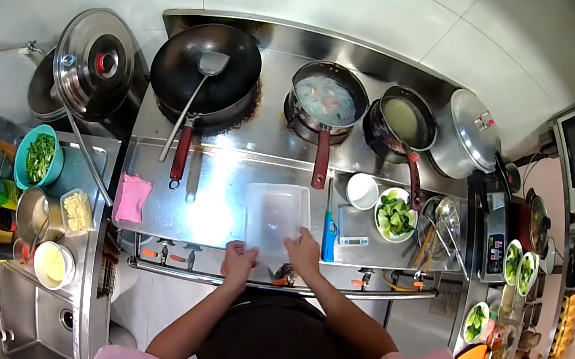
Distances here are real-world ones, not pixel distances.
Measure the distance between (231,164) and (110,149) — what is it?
1.319 ft

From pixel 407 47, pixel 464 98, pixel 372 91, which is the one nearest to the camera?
pixel 464 98

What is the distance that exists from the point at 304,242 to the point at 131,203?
50.9cm

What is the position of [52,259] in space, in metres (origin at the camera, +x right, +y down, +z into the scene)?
(-0.731, 0.245, 0.531)

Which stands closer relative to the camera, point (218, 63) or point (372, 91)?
point (218, 63)

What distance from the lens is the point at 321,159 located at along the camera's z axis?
644mm

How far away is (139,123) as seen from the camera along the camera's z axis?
28.58 inches

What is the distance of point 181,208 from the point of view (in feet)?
2.42

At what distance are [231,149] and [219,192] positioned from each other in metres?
0.14

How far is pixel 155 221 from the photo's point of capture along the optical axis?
709mm

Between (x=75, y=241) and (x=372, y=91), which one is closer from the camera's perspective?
(x=75, y=241)

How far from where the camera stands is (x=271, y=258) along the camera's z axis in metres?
1.40

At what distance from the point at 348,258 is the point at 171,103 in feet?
2.38

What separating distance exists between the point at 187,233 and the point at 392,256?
0.69m

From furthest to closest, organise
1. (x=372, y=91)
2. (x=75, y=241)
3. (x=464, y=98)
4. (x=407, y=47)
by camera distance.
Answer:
(x=372, y=91)
(x=407, y=47)
(x=464, y=98)
(x=75, y=241)

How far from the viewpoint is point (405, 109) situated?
2.707ft

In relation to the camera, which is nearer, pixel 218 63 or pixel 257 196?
pixel 257 196

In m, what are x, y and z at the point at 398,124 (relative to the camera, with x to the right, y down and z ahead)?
(0.387, -0.190, 0.824)

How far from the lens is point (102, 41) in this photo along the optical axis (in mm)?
628

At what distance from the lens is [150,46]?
871 mm

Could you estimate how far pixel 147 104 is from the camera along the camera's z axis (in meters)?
0.73

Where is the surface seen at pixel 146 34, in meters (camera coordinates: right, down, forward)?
(-0.542, -0.597, 0.808)

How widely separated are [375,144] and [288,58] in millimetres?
441
